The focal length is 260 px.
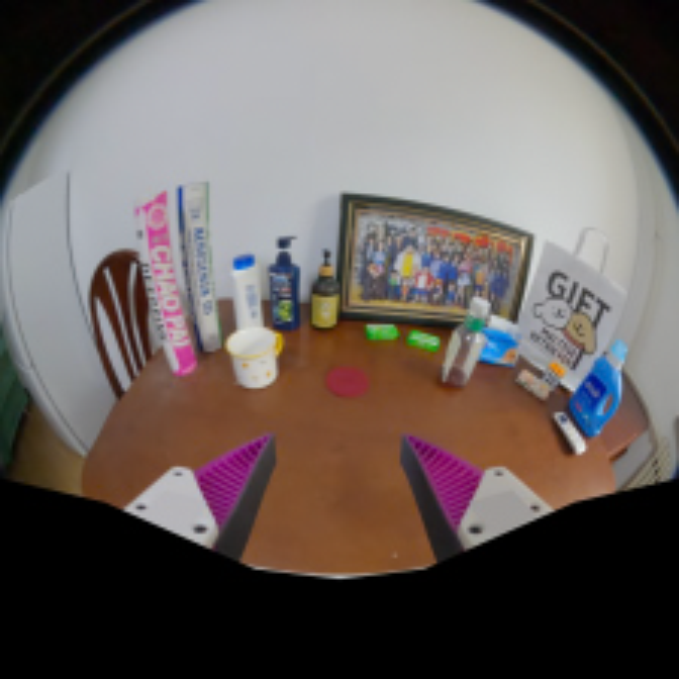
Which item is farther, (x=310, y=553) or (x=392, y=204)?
(x=392, y=204)

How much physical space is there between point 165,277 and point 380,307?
54.7cm

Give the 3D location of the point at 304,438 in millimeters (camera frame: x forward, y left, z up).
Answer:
(415, 61, -166)

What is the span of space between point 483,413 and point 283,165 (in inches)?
30.71

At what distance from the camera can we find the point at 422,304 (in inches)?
28.69

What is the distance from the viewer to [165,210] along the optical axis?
0.34 metres

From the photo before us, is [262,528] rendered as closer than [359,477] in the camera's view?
Yes

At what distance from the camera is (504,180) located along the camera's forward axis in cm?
57.3

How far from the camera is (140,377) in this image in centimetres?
47.2

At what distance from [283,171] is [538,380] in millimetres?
874

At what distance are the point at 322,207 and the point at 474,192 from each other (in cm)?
44.4

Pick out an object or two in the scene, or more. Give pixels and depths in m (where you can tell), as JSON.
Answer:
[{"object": "pink coaster", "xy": [347, 383], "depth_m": 0.531}, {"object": "pale cup", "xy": [256, 356], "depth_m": 0.447}, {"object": "dark blue bottle", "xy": [283, 286], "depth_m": 0.601}, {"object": "white gift box", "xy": [577, 316]}, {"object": "brown round table", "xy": [334, 456], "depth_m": 0.390}, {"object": "wooden chair", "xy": [116, 310], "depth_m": 0.576}]

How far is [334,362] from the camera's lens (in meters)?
0.58

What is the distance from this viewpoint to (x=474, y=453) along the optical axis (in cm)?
39.7

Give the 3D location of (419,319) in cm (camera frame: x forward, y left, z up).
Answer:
(73.1, -22.4, 5.2)

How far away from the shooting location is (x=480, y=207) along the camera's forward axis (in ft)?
2.07

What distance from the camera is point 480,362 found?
621mm

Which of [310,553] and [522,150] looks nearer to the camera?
[310,553]
